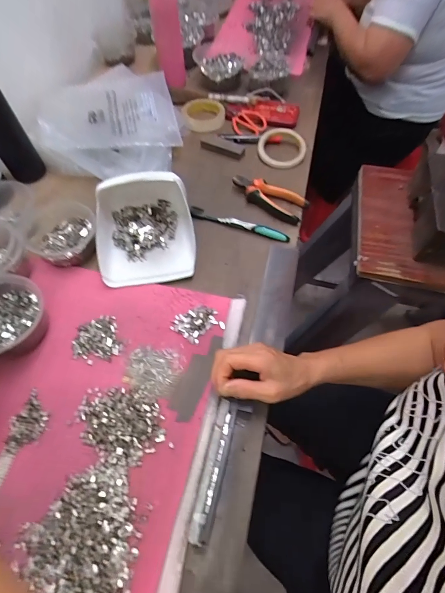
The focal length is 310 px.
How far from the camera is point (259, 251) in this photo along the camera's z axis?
533 mm

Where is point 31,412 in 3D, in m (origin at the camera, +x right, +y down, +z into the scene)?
(-0.239, 0.145, 0.391)

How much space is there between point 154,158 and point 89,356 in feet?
1.414

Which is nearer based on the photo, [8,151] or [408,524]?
[408,524]

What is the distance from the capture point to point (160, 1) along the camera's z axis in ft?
2.161

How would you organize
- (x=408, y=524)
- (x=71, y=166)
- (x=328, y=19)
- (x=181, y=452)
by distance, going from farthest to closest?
(x=328, y=19)
(x=71, y=166)
(x=181, y=452)
(x=408, y=524)

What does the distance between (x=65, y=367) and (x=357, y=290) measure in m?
0.529

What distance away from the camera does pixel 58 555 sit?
1.050 feet

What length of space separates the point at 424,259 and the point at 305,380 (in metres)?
0.360

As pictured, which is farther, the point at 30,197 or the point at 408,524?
the point at 30,197

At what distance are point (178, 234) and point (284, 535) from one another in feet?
1.739

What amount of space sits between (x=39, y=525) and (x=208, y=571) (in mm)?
186

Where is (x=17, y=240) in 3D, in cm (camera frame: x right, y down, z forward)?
(-30.9, -8.5, 47.1)

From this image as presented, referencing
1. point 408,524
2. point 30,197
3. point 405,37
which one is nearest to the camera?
point 408,524

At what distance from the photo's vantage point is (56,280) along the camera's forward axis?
1.620 ft

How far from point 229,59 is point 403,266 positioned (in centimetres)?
68.6

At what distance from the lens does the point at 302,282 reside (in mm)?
1137

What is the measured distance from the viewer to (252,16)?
1.074 m

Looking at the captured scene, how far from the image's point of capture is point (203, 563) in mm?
331

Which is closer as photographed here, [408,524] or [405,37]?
[408,524]

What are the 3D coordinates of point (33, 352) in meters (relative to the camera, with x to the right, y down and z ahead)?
(-0.262, 0.077, 0.432)

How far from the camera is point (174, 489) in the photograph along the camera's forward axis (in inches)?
14.00

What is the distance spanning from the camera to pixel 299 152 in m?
0.657
